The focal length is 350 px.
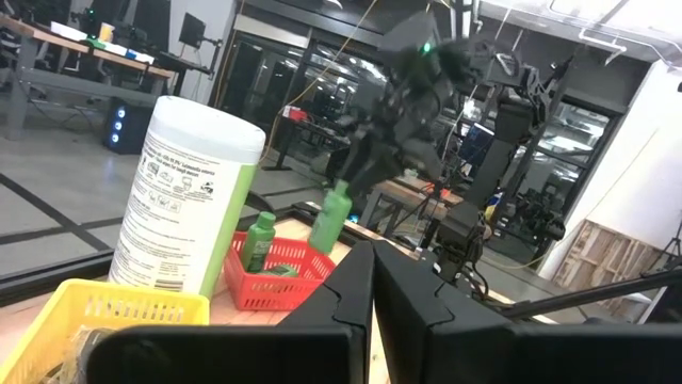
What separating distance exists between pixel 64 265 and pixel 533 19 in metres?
4.34

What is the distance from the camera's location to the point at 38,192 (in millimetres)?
2090

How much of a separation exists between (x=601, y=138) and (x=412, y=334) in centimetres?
437.2

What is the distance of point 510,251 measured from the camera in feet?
11.96

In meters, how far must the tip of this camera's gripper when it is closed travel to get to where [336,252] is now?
0.62

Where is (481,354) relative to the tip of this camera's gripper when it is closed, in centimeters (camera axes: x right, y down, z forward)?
(0.7, 0.0, -6.8)

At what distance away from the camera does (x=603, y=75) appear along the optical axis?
3.48 metres

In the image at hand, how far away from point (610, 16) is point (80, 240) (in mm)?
4592

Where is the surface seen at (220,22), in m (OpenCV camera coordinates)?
(-1.391, -1.941, 3.861)

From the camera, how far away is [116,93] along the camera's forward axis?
318.9 cm

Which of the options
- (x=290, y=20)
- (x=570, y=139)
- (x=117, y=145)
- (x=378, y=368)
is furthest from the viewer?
(x=290, y=20)

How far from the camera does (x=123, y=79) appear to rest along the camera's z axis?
319.9 cm

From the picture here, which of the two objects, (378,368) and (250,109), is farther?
(250,109)

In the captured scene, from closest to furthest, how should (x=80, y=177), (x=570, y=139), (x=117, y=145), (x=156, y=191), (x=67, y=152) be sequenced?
(x=156, y=191)
(x=80, y=177)
(x=67, y=152)
(x=117, y=145)
(x=570, y=139)

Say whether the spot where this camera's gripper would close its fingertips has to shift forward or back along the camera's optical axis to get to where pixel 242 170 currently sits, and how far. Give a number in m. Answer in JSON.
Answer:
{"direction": "forward", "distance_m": 0.229}

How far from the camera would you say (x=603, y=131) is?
349.4 centimetres

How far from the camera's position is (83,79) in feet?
9.68

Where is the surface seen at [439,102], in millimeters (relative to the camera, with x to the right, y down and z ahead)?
(130, -125, 468)

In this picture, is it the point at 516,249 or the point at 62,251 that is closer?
the point at 62,251

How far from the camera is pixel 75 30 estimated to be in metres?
2.71

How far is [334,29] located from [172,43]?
1.80m

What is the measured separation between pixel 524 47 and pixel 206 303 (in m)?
4.21

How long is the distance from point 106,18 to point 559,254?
493.9cm

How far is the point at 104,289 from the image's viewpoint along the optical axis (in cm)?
28.5

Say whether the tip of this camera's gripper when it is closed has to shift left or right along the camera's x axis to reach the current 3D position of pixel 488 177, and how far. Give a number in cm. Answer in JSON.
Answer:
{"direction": "right", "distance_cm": 27.9}

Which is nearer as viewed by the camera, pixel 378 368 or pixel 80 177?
pixel 378 368

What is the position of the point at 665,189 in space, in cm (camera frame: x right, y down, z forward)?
(313.9, -5.9, 333.0)
